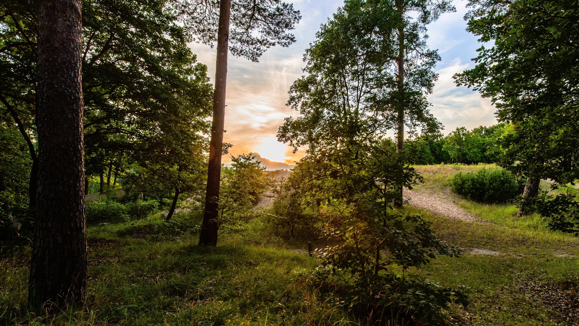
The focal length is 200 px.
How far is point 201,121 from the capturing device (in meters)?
11.1

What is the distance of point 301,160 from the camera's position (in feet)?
14.6

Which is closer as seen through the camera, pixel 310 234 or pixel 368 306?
pixel 368 306

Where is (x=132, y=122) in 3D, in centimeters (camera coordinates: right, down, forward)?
(-578, -149, 741)

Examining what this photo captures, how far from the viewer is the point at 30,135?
989 centimetres

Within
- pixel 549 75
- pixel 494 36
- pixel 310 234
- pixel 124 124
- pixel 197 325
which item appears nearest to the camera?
pixel 197 325

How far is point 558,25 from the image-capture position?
4.18m

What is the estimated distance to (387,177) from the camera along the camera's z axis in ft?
11.5

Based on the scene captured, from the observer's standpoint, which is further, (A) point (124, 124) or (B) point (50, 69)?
(A) point (124, 124)

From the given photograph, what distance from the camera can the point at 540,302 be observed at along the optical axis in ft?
15.1

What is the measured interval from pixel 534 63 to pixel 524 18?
1085mm

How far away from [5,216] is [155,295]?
23.1 ft

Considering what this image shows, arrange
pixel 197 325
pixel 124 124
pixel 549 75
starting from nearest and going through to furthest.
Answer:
pixel 197 325
pixel 549 75
pixel 124 124

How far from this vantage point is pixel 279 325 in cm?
293

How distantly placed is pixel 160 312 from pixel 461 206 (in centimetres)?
2044

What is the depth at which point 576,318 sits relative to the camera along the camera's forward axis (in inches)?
159

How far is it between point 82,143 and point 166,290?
292cm

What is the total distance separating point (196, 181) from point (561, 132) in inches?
528

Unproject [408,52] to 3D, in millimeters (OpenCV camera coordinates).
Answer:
(7769, -7237, 13164)

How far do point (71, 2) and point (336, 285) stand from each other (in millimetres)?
7026

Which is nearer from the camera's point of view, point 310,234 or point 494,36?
point 494,36

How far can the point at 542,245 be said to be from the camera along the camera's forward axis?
869 centimetres

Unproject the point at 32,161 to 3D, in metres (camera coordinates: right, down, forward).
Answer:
(-13.32, -0.10, 10.43)
